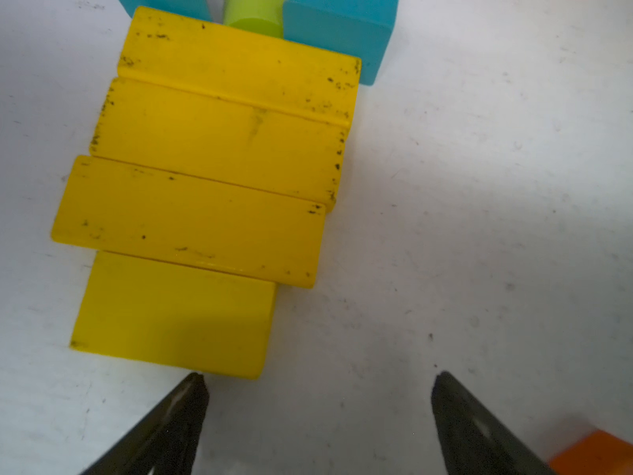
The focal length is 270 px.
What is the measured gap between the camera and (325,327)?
0.345 ft

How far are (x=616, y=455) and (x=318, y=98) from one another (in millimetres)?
165

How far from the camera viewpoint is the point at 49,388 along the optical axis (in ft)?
0.311

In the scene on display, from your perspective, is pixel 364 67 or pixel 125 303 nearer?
pixel 125 303

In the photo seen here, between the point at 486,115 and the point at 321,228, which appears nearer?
the point at 321,228

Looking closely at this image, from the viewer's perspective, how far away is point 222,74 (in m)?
0.101

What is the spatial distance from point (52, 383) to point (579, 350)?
0.679 ft

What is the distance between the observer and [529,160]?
124 millimetres

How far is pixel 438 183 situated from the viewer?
118 mm

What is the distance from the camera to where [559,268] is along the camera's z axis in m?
0.117

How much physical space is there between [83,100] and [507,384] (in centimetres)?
20.6

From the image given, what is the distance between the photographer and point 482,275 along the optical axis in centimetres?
11.4

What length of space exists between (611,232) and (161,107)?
0.658ft

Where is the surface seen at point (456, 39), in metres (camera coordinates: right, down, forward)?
(0.070, -0.091, 0.130)

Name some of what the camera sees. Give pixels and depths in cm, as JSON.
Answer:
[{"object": "shorter yellow block", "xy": [172, 315], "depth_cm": 8.8}]

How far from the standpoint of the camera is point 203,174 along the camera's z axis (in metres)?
0.095

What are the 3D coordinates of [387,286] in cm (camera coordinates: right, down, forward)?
(3.0, 1.9, 11.0)
